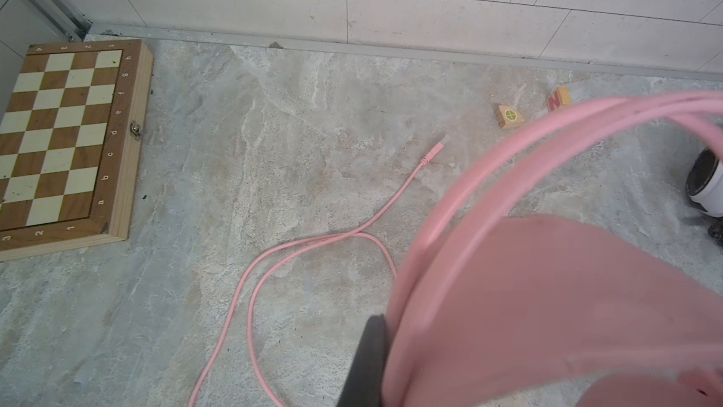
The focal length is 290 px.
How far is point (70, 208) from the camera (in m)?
0.28
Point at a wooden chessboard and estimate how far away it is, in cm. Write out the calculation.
Location: (67, 142)
Opposite edges: (49, 252), (80, 43)
Size in pixels = sqrt((80 - 49)^2 + (252 - 43)^2) = 211 px
Physical size: about 24.1 cm
Depth = focal length * physical size / size in pixels = 290 * 24.1 / 211 = 33.1 cm
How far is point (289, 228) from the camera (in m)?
0.33
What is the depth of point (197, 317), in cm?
28.6
